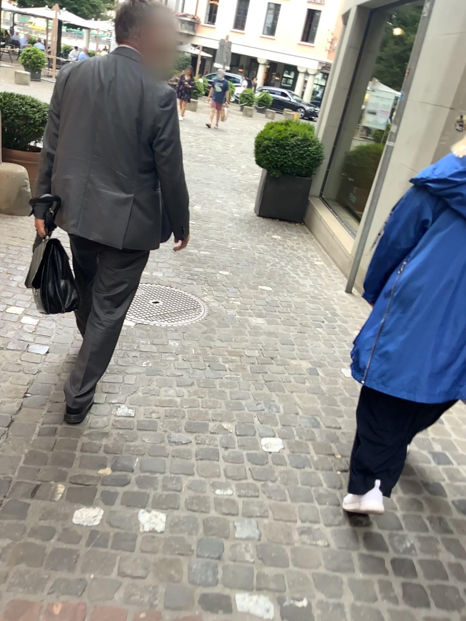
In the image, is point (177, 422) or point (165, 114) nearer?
point (165, 114)

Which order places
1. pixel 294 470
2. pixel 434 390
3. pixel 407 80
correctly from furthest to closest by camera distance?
pixel 407 80, pixel 294 470, pixel 434 390

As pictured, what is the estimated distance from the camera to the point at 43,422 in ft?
7.02

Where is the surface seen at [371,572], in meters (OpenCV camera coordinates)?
(0.46, 0.88, 1.69)

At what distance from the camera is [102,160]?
1.91m

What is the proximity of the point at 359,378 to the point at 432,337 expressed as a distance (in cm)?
31

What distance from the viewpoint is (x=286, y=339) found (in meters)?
3.27

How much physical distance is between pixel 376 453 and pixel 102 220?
1.32 metres

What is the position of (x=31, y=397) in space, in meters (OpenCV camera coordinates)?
(-0.89, 0.42, 2.28)

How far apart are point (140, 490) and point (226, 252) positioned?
326 cm

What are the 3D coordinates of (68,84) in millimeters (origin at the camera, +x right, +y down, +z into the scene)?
(-598, -798, 1876)

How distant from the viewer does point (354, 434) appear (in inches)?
73.9

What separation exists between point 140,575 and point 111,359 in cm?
132

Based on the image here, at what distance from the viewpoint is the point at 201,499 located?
1.87 meters

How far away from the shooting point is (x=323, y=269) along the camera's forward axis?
4.87 metres

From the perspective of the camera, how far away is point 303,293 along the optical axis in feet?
13.6

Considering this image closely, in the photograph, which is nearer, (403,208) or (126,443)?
(403,208)

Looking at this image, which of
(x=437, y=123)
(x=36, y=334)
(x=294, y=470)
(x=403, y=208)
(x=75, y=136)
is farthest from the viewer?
(x=437, y=123)

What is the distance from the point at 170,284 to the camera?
391cm

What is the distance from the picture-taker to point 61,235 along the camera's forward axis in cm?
204

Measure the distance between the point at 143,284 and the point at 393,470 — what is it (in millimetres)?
2463

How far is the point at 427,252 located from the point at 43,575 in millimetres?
1507

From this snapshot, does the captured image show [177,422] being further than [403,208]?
Yes
